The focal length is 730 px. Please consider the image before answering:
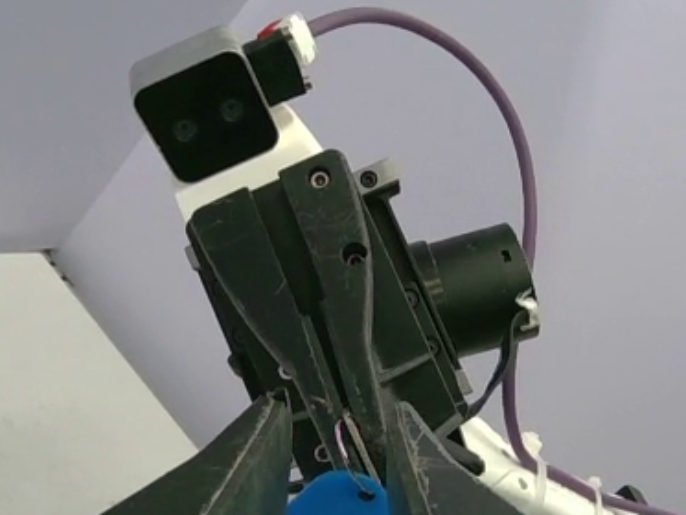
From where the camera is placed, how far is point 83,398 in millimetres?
885

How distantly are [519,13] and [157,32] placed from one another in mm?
431

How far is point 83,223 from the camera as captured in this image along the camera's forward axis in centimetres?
108.9

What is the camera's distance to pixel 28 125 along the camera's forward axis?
2.836 feet

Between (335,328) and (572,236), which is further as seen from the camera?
(572,236)

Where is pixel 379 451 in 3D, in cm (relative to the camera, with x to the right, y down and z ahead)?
(0.9, 4.8, 17.4)

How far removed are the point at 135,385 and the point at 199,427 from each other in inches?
4.33

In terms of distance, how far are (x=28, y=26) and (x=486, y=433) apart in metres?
0.632

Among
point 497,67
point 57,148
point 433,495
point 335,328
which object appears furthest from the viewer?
point 57,148

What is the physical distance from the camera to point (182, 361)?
1.021 m

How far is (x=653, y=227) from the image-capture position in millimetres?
802

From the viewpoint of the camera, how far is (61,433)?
0.812 metres

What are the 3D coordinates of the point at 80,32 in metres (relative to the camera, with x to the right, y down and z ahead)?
(-0.285, -0.243, 0.815)

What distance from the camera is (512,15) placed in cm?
86.3

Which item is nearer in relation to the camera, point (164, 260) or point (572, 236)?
point (572, 236)

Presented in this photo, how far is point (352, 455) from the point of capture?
172mm

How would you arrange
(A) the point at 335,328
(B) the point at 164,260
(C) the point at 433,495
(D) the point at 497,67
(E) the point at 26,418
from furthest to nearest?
(B) the point at 164,260
(D) the point at 497,67
(E) the point at 26,418
(A) the point at 335,328
(C) the point at 433,495

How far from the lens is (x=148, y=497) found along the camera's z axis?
0.090 metres

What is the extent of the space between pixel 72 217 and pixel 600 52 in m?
0.744

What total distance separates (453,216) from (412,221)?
0.051 m

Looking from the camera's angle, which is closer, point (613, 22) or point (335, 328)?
point (335, 328)

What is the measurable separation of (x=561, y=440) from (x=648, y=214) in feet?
0.909

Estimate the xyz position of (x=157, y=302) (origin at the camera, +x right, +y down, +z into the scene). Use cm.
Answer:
(-26.5, 6.6, 104.0)
